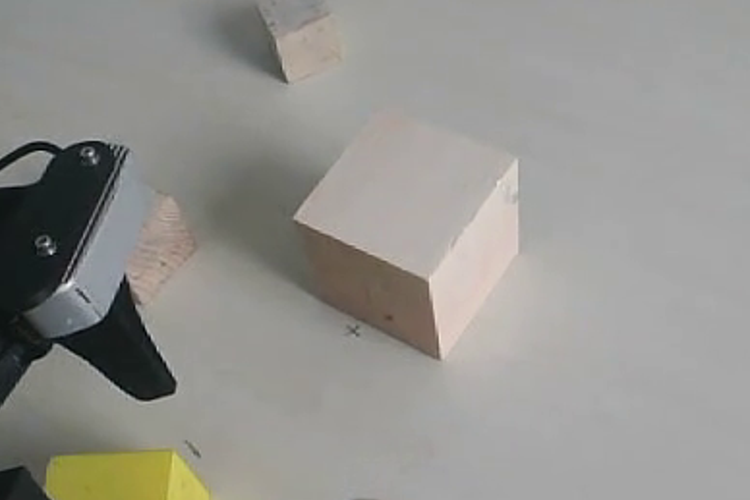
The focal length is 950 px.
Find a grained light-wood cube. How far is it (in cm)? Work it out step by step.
Pixel: (165, 244)
Endpoints: (143, 305), (179, 207)
Size in pixels = √((179 - 143)² + (305 - 207)²) = 104 px
Physical size ≈ 6.1 cm
Depth = focal length × physical size / size in pixels = 950 × 6.1 / 104 = 55.7 cm
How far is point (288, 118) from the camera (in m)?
0.608
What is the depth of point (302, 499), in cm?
47.2
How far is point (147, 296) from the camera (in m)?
0.549
